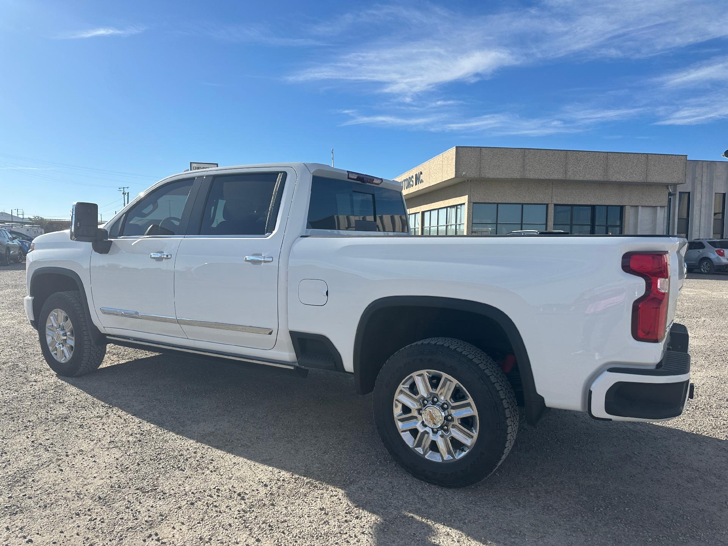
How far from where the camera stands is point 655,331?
7.61 ft

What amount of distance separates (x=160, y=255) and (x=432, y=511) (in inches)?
113

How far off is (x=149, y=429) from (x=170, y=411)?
38 centimetres

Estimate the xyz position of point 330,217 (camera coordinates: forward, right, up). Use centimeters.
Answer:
(389, -27, 45)

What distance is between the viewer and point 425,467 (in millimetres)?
2877

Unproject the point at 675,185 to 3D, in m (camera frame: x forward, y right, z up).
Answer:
(29.98, 19.34, 5.40)

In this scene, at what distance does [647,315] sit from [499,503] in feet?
4.30

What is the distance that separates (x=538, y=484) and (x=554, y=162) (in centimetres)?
2576

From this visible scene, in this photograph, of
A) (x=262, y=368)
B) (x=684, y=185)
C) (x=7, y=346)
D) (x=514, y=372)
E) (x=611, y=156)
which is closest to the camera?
(x=514, y=372)

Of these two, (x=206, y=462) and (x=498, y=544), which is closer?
(x=498, y=544)

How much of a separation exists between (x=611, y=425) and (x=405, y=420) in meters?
2.01

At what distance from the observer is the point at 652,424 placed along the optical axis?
12.9 feet

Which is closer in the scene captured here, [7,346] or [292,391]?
[292,391]

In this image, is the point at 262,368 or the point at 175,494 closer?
the point at 175,494

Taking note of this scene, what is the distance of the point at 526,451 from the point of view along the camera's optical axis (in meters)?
3.39

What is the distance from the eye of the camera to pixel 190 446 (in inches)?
134

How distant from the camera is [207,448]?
3375 mm

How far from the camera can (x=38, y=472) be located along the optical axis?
9.95 ft

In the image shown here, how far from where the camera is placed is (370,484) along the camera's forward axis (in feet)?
9.60

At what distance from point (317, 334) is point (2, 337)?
6.17 meters

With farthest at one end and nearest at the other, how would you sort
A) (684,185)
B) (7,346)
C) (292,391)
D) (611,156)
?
(684,185) > (611,156) > (7,346) > (292,391)

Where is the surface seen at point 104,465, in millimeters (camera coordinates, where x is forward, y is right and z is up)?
(3113, -1676, -1243)

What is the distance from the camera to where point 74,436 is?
355 centimetres
